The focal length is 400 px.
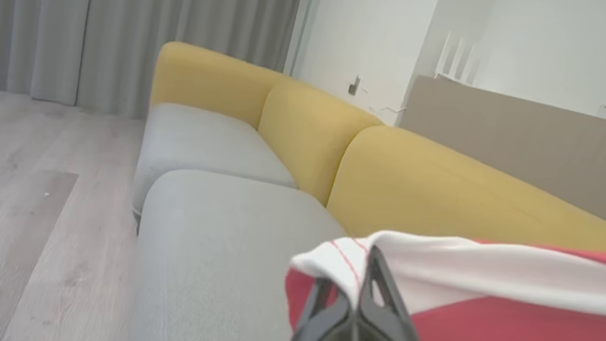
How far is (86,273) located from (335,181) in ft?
2.82

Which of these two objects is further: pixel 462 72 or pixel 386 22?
pixel 386 22

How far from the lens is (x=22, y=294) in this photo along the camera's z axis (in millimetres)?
1098

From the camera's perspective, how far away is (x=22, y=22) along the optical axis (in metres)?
2.94

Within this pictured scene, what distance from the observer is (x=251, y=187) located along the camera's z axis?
4.314 ft

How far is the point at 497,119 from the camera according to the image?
1239 millimetres

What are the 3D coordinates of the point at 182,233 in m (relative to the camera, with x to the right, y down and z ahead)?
(-0.268, 0.143, 0.919)

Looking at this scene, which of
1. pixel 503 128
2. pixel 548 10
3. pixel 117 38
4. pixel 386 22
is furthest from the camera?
pixel 117 38

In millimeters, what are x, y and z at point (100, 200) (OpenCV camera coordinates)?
(-845, 131, 1772)

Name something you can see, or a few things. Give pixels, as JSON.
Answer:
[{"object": "white band", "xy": [580, 298]}]

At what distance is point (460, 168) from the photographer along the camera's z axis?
3.244ft

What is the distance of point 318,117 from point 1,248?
1.17 metres

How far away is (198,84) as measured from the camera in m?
2.54

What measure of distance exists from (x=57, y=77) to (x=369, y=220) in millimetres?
2801

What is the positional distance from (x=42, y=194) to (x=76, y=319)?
2.687ft

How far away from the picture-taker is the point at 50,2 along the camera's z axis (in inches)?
115.69

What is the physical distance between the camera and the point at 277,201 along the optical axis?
1.25 m

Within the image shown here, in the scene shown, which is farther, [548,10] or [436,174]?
[548,10]
